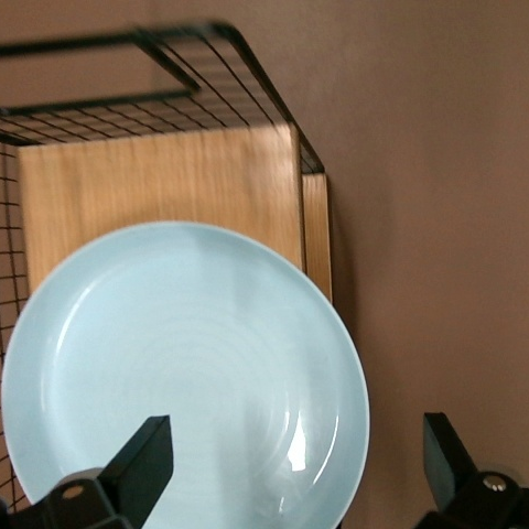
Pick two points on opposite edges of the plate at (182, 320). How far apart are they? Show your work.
Actual span: about 17.7 cm
Edges: (3, 375), (363, 375)
Apparent span = 363 - 3 = 360 px
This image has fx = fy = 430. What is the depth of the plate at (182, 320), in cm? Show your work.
Depth = focal length * actual span / apparent span = 430 * 17.7 / 360 = 21.1 cm
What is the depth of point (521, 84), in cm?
34.8
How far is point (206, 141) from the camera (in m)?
0.213
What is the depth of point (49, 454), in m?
0.217
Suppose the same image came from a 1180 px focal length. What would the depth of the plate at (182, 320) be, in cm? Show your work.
Depth = focal length * actual span / apparent span = 1180 * 17.7 / 360 = 58.0 cm
